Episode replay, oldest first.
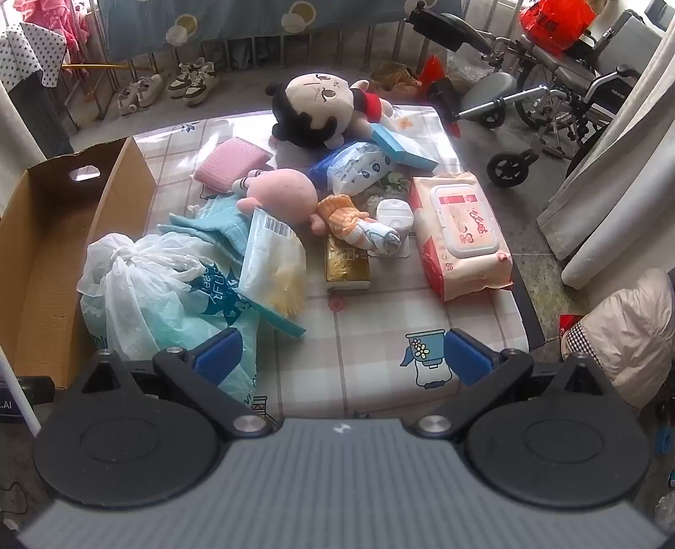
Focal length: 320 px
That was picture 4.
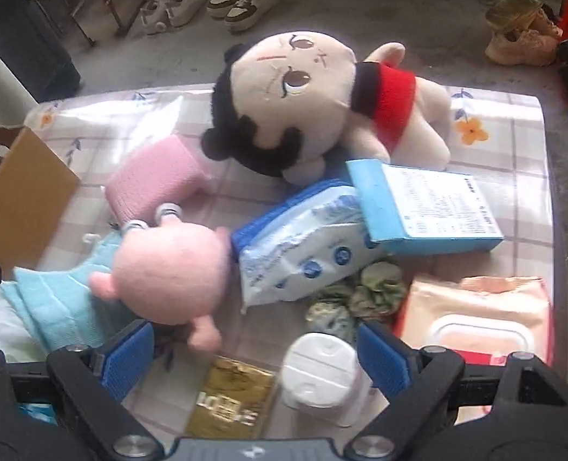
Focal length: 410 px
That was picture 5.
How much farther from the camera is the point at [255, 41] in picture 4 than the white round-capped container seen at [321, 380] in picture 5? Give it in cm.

102.9 cm.

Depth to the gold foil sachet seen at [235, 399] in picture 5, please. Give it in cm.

28.4 cm.

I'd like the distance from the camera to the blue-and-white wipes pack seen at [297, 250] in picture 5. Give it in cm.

29.4 cm.

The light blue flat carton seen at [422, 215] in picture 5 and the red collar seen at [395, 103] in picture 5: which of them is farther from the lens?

The red collar.

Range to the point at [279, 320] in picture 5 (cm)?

33.4 cm.

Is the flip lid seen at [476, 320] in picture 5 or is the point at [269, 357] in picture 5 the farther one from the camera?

The point at [269, 357] in picture 5.

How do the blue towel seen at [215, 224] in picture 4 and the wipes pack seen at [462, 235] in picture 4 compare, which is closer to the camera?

The blue towel.

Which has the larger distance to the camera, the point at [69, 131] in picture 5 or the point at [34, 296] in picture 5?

The point at [69, 131] in picture 5.

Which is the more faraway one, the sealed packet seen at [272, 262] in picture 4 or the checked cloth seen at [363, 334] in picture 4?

The checked cloth.

